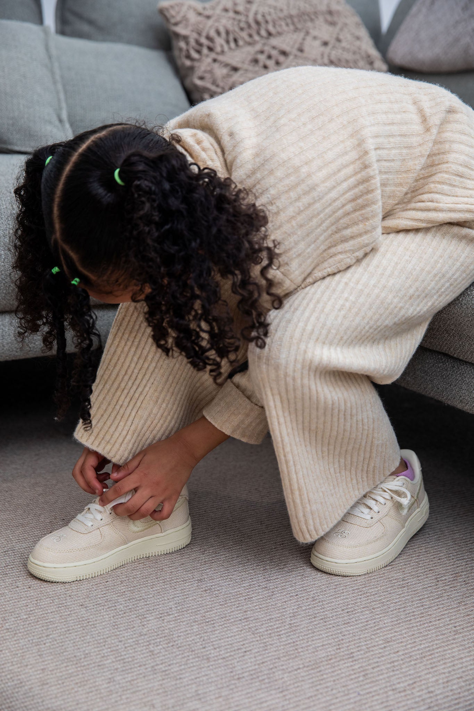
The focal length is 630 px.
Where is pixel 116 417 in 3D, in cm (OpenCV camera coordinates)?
(-16, 8, 84)

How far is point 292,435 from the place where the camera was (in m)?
0.75

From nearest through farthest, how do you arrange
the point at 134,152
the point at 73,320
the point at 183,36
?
the point at 134,152
the point at 73,320
the point at 183,36

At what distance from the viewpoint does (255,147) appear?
2.40 feet

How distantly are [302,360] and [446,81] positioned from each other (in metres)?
1.18

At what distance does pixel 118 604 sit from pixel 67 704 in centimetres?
16

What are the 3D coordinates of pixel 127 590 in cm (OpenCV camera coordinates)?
(-14, 29, 77)

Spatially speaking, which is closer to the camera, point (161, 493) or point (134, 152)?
point (134, 152)

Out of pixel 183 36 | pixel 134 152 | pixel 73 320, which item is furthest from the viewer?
pixel 183 36

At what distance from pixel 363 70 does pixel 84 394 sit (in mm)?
562

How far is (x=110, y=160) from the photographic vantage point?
0.65 metres

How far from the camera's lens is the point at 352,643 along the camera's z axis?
0.69 metres

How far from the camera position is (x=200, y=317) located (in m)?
0.68

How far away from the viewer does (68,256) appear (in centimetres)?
68

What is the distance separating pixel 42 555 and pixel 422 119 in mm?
734

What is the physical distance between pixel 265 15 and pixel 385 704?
57.0 inches

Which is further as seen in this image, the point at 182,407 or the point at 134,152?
the point at 182,407

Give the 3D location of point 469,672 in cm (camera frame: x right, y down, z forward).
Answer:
(24, 33, 65)

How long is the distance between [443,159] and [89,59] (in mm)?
981

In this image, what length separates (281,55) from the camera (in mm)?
1459

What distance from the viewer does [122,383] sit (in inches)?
33.0

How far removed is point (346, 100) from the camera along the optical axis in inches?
30.4

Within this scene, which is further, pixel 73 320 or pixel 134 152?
pixel 73 320
